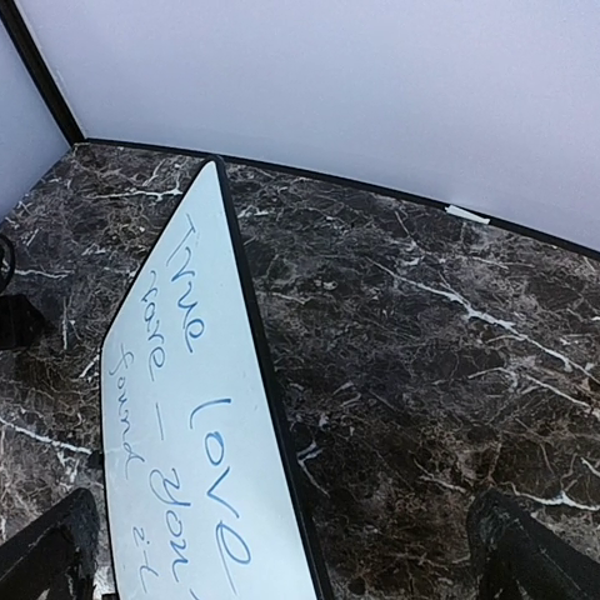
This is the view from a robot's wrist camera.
Q1. For the whiteboard seen at (x=206, y=524), what's the left/right correction for the gripper in centimetres? Round it.
A1. left: 4 centimetres

Q2. find the forward offset of the whiteboard seen at (x=206, y=524) from the fingertips along the gripper's axis
(Unit: centimetres) Round it.
A2. 8 centimetres

